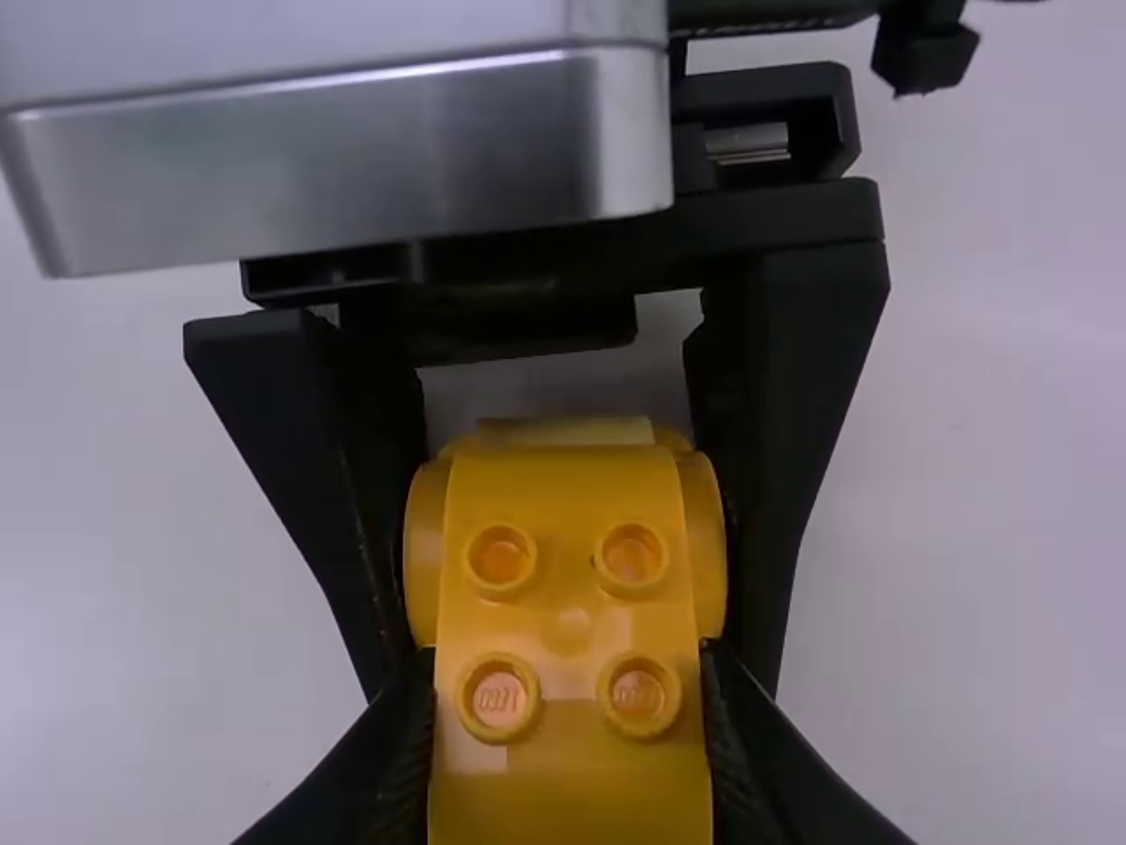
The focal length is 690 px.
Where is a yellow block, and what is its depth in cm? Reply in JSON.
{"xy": [569, 588], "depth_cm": 8.6}
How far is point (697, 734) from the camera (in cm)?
8.0
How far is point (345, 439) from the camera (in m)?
0.096
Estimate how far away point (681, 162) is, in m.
0.093
